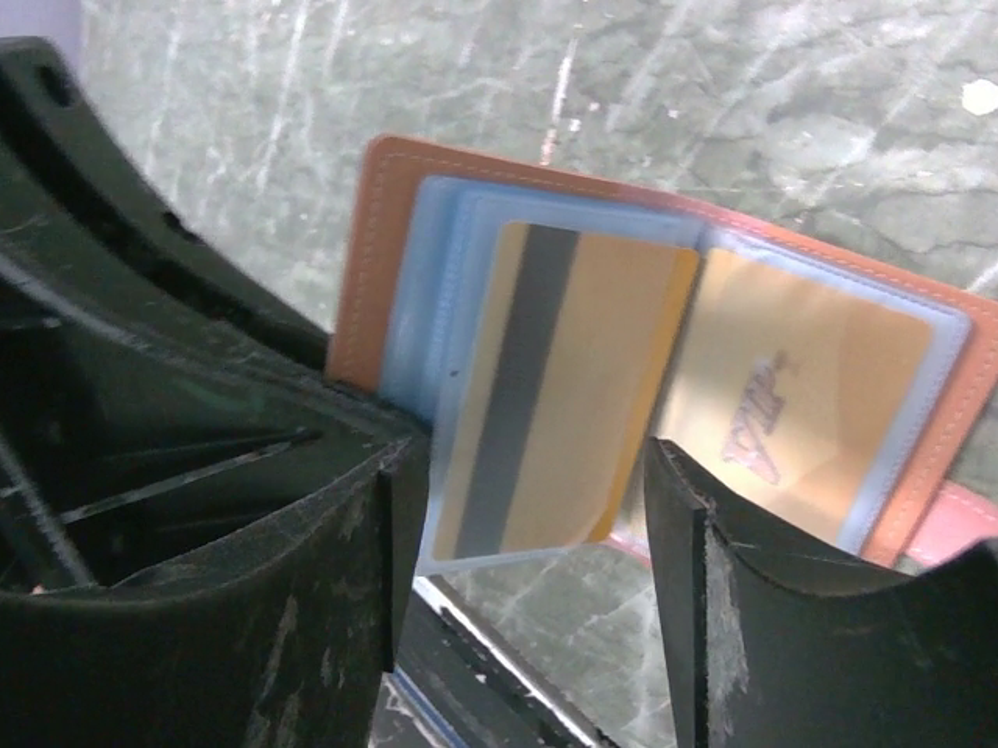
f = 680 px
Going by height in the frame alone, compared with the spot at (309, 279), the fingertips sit lower.
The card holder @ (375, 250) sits 5.5 centimetres from the gripper's fingertips.
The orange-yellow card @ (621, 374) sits 4.2 centimetres from the gripper's fingertips.
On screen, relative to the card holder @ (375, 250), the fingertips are lower.
